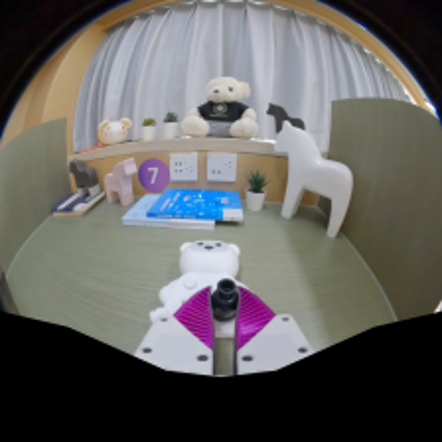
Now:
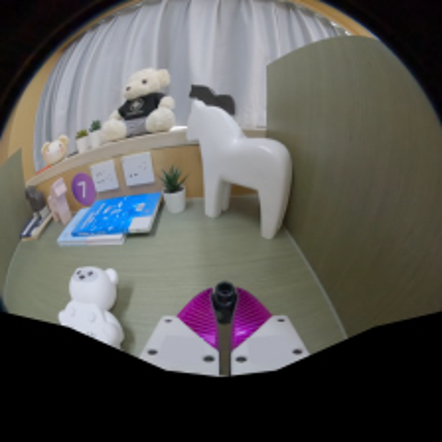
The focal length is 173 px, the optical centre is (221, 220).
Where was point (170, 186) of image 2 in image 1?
[256, 187]
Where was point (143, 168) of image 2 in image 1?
[227, 167]
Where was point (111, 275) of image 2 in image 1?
[235, 249]
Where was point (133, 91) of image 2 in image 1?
[220, 95]
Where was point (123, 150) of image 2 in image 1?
[210, 147]
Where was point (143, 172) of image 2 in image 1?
[226, 171]
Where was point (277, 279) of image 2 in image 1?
[343, 264]
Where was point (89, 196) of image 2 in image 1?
[160, 183]
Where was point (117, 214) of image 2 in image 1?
[202, 202]
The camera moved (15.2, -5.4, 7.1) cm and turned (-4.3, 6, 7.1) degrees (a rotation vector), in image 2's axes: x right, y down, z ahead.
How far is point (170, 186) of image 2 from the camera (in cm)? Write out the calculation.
Same point in image 1: (256, 187)
Lens distortion: small
Corrected for the turn = (256, 187) rotated by (4.3, -6, -7.1) degrees = (233, 171)
Parallax in x = 233 - 170 = 63 px
Pixels from centre = 233 - 221 = 12 px
Depth = (focal length × move right - pixels from centre × move ahead) / parallax = (173 × 15.2 - 12 × 7.1) / 63 = (2629.6 - 85.2) / 63 = 2544.4 / 63 = 40.4 cm
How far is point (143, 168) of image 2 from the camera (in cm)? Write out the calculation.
Same point in image 1: (227, 167)
Lens distortion: too large to triangulate
Estimated depth ≈ 41.2 cm
